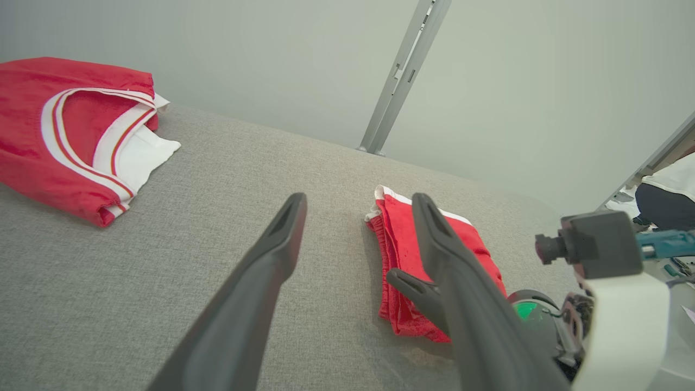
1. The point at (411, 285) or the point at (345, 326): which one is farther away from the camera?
the point at (345, 326)
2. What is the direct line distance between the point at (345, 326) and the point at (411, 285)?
8.0 cm
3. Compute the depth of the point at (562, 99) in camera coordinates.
78.4 cm
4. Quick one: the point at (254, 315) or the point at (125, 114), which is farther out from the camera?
the point at (125, 114)
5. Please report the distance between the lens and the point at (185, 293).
20.4 cm
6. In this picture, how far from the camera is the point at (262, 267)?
6.9 cm
